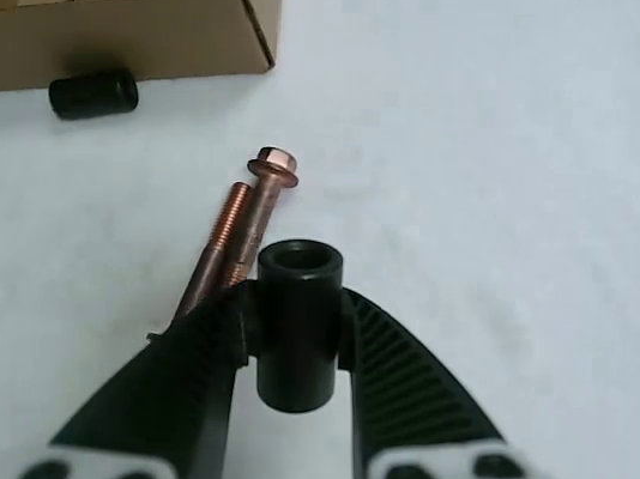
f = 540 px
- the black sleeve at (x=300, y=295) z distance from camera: 0.123 m.
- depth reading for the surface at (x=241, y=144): 0.225 m.
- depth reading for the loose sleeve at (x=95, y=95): 0.235 m.
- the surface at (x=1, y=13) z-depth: 0.219 m.
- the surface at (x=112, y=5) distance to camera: 0.212 m.
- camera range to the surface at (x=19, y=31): 0.226 m.
